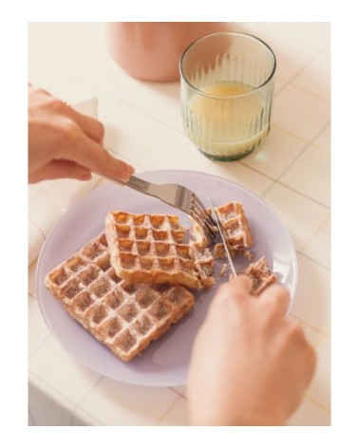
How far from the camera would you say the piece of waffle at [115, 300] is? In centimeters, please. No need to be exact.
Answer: The depth of the piece of waffle at [115, 300] is 80 cm.
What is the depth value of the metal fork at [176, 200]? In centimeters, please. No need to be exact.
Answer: The camera is separated from the metal fork at [176, 200] by 83 cm.
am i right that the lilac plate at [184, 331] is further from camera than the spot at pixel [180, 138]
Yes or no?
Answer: No
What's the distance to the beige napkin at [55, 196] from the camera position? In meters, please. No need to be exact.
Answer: The z-distance from the camera to the beige napkin at [55, 196] is 0.87 m.
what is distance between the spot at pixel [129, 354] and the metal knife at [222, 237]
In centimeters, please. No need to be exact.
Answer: Measured point to point, the spot at pixel [129, 354] and the metal knife at [222, 237] are 12 cm apart.
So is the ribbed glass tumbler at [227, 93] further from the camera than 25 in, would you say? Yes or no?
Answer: Yes
